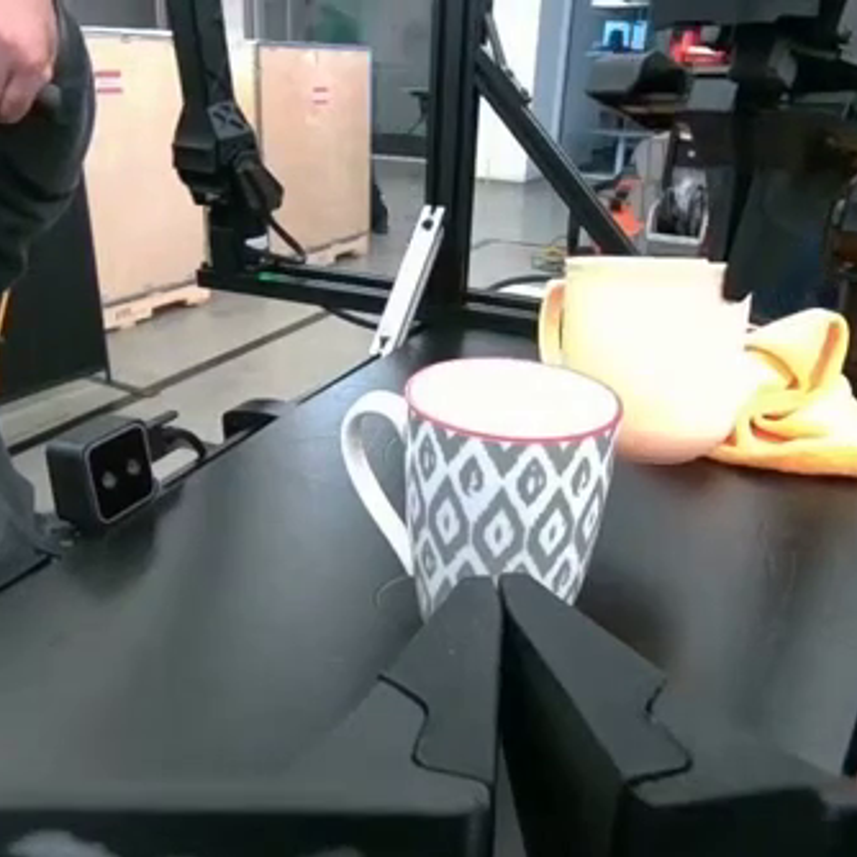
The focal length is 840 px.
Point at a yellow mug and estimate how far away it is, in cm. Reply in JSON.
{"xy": [640, 322], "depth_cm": 37.4}
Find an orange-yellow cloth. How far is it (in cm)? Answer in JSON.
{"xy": [804, 432], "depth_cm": 52.9}
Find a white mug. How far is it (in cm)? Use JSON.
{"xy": [506, 422], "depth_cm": 30.4}
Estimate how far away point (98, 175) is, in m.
2.923
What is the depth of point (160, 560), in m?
0.403
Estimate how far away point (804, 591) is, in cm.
39.6
